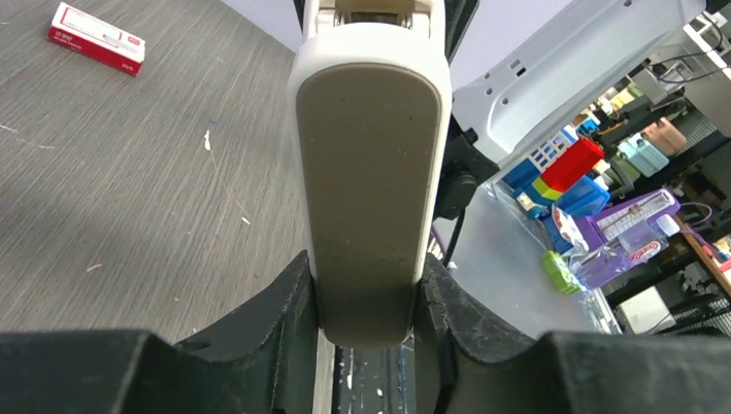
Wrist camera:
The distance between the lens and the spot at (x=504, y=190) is 33.3in.
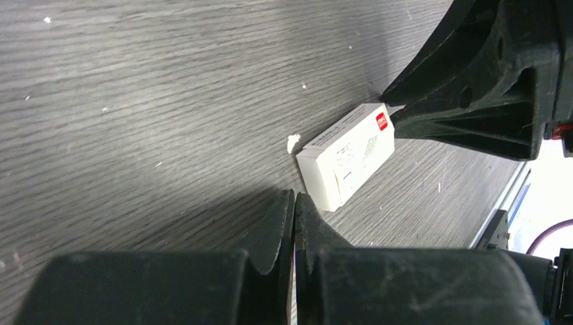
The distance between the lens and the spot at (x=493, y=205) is 16.6in.
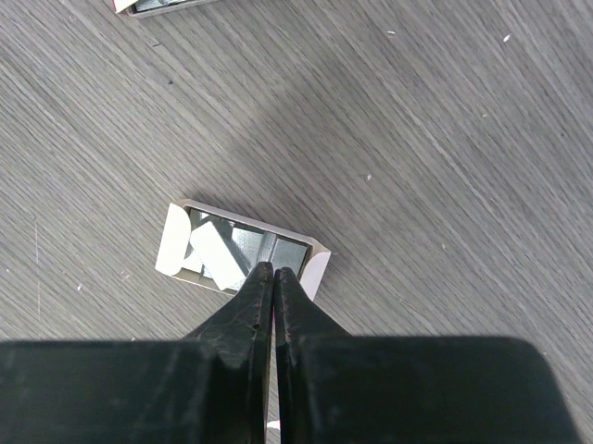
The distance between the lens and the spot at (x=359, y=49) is 5.9in.
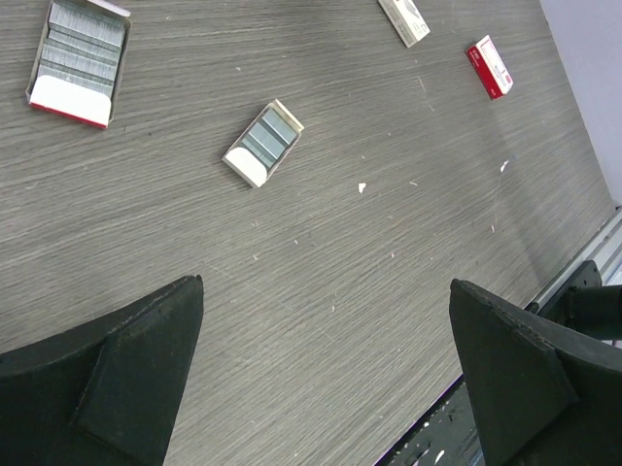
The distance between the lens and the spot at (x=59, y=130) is 9.2in.
